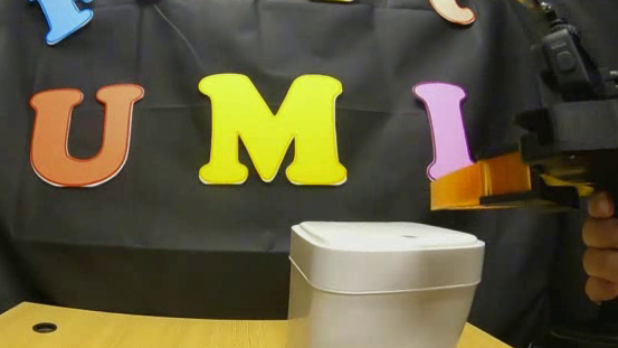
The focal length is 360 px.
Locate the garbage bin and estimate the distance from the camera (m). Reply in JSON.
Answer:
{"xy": [382, 316], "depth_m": 0.297}

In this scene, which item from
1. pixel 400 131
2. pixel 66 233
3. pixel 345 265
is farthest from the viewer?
pixel 400 131

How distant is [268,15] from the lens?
821 millimetres

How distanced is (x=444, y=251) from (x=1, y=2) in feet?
3.756

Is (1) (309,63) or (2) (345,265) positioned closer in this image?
(2) (345,265)

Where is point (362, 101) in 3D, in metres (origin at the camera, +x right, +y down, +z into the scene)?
(0.135, -0.193, 0.833)

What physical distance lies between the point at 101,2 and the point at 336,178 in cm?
75.8

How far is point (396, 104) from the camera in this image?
2.757ft

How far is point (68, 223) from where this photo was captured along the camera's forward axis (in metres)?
0.628

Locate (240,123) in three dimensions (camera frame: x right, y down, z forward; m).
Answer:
(-0.143, -0.125, 0.764)

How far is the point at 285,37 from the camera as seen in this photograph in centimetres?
82.6

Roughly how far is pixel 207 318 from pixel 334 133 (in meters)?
0.541

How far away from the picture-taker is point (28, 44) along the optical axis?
0.636 m

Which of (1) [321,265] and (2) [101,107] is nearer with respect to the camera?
(1) [321,265]

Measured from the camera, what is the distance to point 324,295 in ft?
0.970

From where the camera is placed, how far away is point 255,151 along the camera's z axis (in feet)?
2.506

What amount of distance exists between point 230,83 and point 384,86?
369 millimetres

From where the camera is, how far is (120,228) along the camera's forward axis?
0.662 meters
